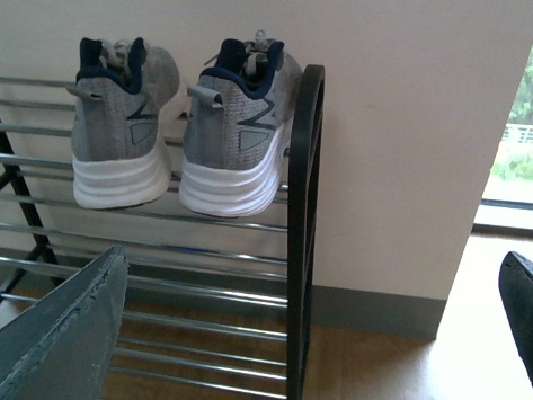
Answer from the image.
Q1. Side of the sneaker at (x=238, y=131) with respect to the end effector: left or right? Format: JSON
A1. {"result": "left"}

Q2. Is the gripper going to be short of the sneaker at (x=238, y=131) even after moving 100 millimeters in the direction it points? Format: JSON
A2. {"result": true}

